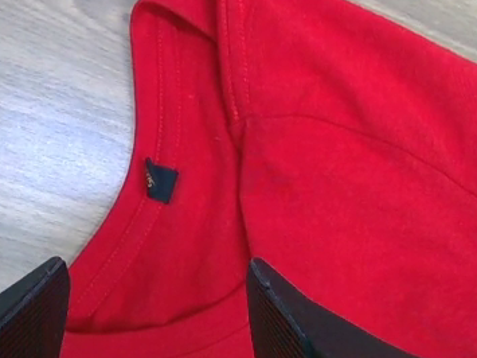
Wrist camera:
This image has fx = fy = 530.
L/R offset to the red cloth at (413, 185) from the tips?
A: left by 0.123 meters B: right by 0.123 meters
Answer: B
how far do the fingers have to go forward to get to the red cloth
A: 0.092 meters B: 0.054 meters
Answer: A
